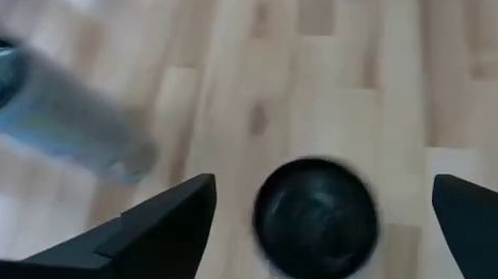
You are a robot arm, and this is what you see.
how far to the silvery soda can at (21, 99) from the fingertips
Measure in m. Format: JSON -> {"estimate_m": 0.189}
